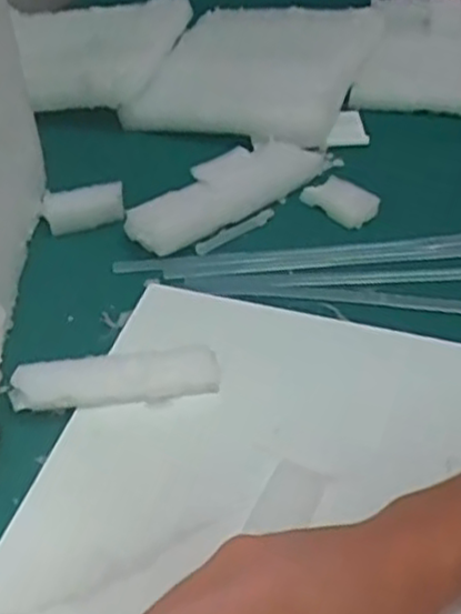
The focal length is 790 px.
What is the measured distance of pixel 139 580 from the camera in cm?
38.5

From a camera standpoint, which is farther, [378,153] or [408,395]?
[378,153]

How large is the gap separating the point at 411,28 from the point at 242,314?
1.247 feet

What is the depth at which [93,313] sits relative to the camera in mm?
536

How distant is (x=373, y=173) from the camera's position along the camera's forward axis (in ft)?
2.320

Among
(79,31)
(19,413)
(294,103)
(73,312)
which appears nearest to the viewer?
(19,413)

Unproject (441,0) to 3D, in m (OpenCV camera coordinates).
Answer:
(0.210, -0.305, 0.784)

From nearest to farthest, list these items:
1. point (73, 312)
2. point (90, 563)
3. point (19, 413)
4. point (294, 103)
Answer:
point (90, 563) < point (19, 413) < point (73, 312) < point (294, 103)

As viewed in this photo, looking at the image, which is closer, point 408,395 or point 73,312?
point 408,395

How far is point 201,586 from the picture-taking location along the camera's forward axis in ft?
0.923

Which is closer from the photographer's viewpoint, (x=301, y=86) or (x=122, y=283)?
(x=122, y=283)

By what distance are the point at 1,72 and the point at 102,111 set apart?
0.461ft

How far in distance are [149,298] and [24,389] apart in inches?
4.21

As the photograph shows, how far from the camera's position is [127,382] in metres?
0.464

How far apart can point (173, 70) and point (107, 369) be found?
31.6 cm

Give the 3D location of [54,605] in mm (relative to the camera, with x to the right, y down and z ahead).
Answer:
(-84, 143, 377)

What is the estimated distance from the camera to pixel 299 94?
67.0 centimetres

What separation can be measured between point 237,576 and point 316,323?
0.248 m

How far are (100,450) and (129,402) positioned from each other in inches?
1.34

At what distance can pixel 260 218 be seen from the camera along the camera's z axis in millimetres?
597

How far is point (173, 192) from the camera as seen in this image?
57.0 cm

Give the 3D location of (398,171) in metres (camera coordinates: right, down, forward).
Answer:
(0.150, -0.121, 0.706)

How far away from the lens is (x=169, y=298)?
0.523 meters
